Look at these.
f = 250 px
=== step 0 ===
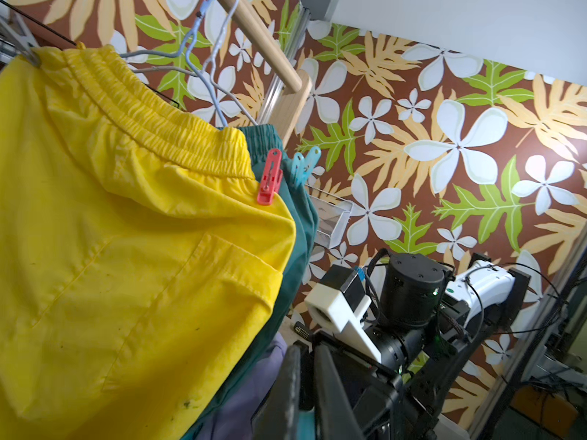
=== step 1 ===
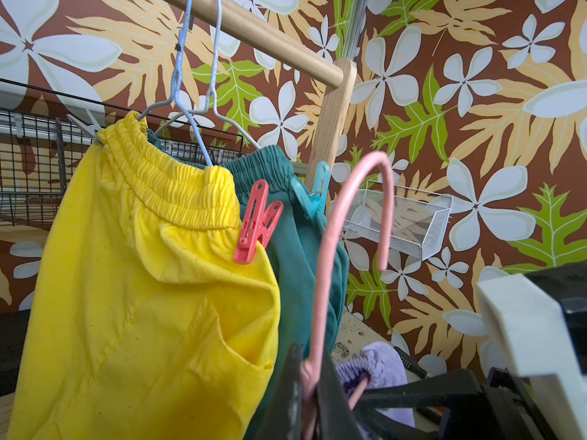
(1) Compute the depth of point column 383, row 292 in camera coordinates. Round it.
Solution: approx. 78 centimeters
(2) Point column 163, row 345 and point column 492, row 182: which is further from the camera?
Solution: point column 492, row 182
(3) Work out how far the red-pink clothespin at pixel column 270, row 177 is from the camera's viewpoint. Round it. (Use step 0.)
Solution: approx. 23 centimeters
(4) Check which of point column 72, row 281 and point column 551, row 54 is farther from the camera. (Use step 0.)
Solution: point column 551, row 54
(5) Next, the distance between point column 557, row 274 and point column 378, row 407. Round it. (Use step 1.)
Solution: approx. 12 centimeters
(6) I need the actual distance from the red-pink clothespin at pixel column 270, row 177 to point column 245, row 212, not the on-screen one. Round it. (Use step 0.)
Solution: approx. 4 centimeters
